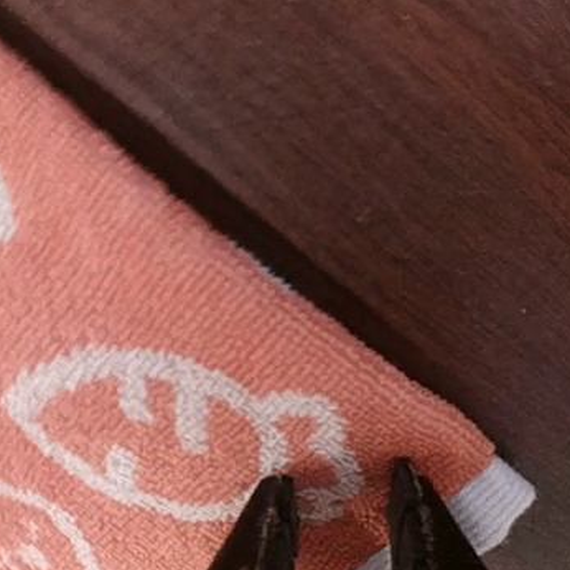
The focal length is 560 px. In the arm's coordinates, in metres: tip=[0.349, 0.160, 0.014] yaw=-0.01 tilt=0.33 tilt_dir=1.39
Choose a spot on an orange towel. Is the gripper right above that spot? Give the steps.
Orange towel: at (55, 379)
Where the gripper would land: (344, 501)
Error right in the picture ≈ -0.050 m
Error up in the picture ≈ 0.025 m
Picture right, in the arm's axes = (cos(yaw), sin(yaw)) = (cos(-0.01), sin(-0.01)) = (1.000, -0.010)
Picture up, in the arm's axes = (-sin(yaw), cos(yaw)) = (0.010, 1.000)
Move = error right × picture right + error up × picture up = -0.050 × (1.000, -0.010) + 0.025 × (0.010, 1.000) = (-0.050, 0.026) m
Target = tip + move = (0.349, 0.160) + (-0.050, 0.026) = (0.299, 0.186) m
Distance to move = √((-0.050)² + 0.026²) = 0.056 m
Lined up (within 0.02 m)? 0.056 ≥ 0.02, so no
